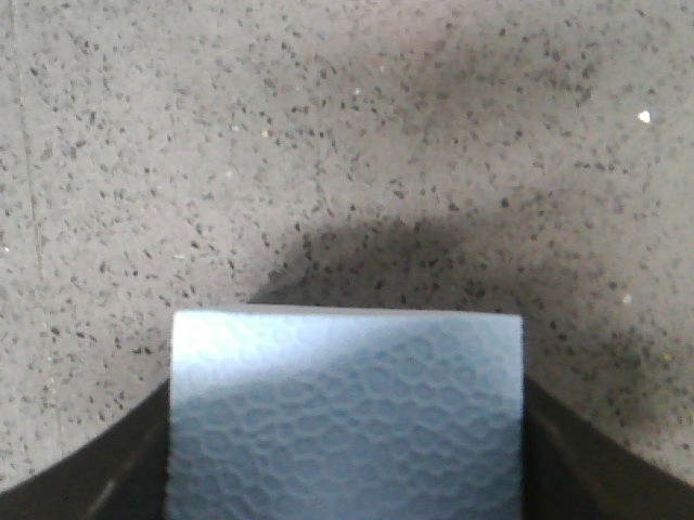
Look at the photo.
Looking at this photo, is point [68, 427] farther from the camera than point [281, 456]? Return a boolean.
True
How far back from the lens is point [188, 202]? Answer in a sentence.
The distance from the camera to point [188, 202] is 0.155 m.
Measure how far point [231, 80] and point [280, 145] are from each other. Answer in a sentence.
The distance of point [231, 80] from point [280, 145] is about 0.024 m.
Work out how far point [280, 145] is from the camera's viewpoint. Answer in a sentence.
From the look of it, point [280, 145] is 0.156 m from the camera.
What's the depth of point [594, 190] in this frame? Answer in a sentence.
Relative to the camera, point [594, 190] sits at a depth of 0.155 m.
